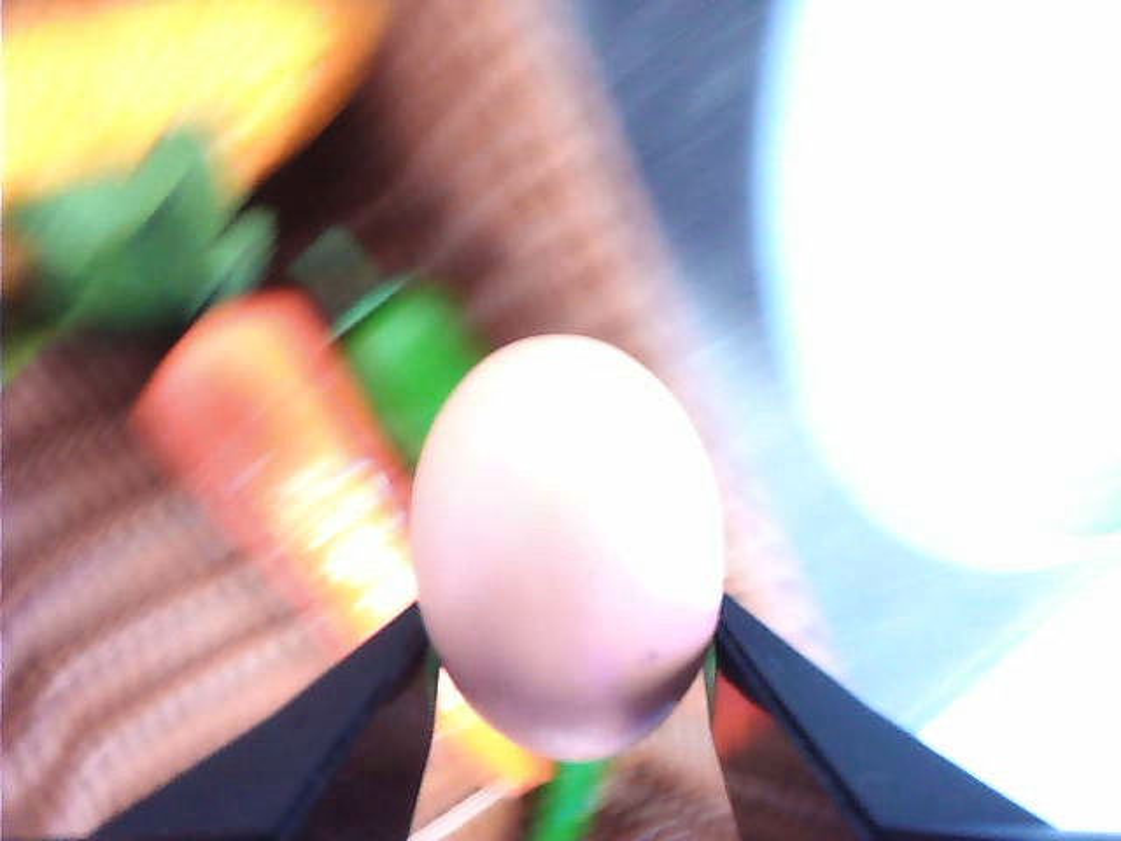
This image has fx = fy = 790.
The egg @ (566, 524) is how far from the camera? 91 millimeters
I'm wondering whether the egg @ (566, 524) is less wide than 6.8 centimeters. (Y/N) Y
